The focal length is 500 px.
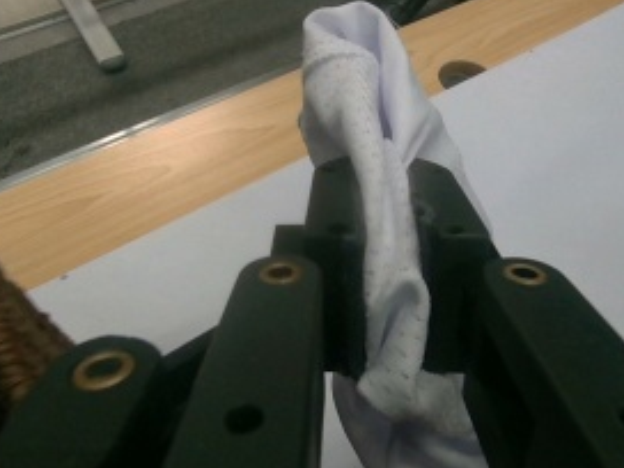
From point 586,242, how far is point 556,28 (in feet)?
0.912

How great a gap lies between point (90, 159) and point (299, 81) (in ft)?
0.575

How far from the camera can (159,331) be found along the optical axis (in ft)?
0.902

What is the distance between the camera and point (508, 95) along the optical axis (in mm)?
388

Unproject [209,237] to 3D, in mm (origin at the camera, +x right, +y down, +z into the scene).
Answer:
(-62, 2, 310)

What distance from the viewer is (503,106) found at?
0.382 metres

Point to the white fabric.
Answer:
[377,145]

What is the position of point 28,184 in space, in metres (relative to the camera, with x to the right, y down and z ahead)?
(-0.195, -0.034, 0.356)

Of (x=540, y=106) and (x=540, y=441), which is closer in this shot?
(x=540, y=441)

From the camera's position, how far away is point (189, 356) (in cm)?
7.5

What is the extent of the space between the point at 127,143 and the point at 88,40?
3.893 ft

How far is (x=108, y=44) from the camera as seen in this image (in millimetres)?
1369

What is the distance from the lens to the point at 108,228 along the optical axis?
1.104 ft

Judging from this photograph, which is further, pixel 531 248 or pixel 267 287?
pixel 531 248

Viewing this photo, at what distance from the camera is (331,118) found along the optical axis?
11.4 cm

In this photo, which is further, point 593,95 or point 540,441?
point 593,95

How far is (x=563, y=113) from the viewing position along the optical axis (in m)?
0.379

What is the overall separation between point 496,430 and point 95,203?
328 mm
